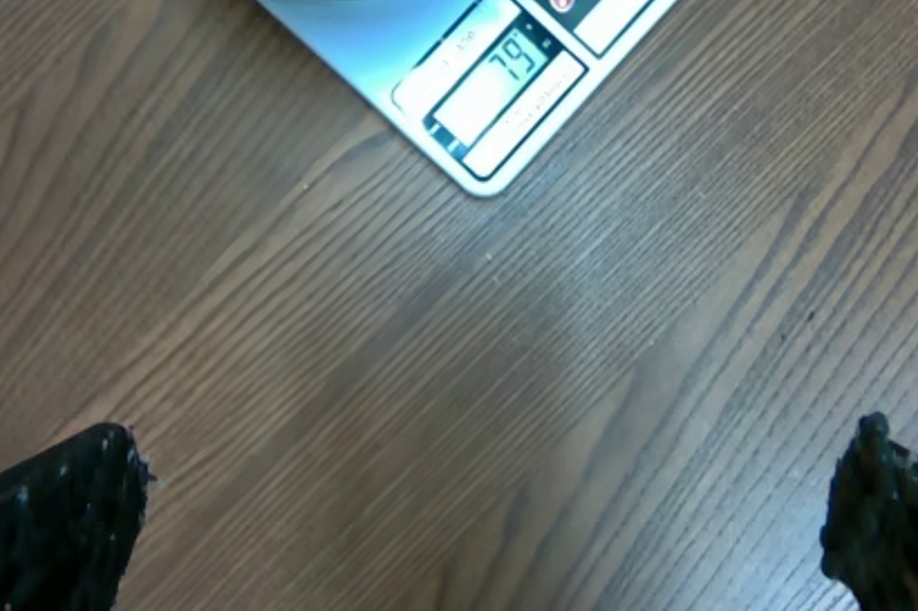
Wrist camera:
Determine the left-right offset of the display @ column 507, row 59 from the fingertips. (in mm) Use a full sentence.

For the fingers to line up with the display @ column 507, row 59, the hand should shift 4 mm right.

